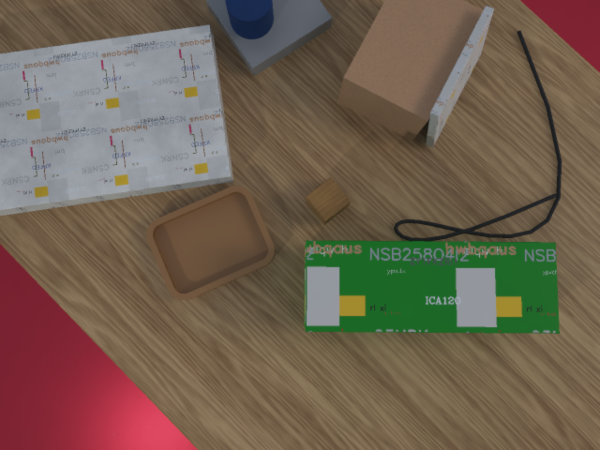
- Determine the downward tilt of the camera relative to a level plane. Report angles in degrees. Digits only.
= 84
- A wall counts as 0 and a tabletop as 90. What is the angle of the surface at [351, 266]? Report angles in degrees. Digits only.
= 90
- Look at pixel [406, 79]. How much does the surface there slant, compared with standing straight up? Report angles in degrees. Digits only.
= 90
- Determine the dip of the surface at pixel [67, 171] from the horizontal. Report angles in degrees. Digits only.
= 0
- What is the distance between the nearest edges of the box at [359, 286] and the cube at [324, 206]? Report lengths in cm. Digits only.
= 2.2
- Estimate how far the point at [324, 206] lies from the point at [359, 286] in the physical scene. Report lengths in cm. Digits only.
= 9.6
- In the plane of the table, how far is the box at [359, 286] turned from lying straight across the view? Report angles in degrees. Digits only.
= 0
